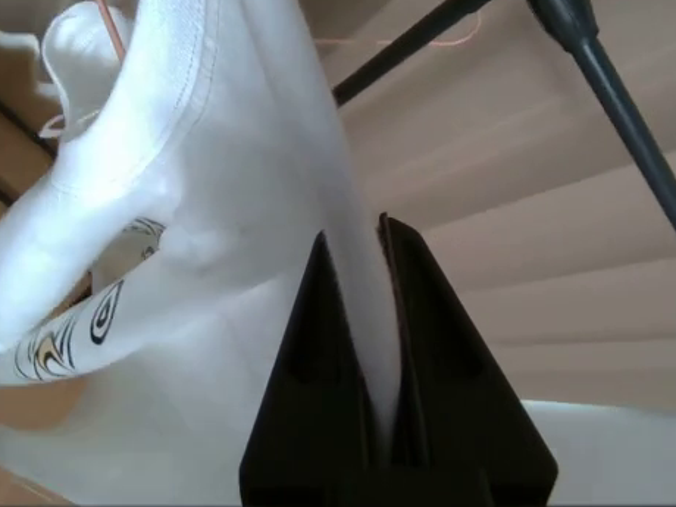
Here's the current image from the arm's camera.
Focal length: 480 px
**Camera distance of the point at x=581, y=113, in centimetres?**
70.2 centimetres

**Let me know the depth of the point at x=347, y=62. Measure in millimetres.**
833 millimetres

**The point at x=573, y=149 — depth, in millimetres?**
750 millimetres

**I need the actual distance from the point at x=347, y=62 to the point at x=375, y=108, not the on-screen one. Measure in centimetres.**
10.1 centimetres

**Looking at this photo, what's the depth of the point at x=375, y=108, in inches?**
35.1 inches

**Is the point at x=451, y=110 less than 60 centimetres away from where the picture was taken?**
No

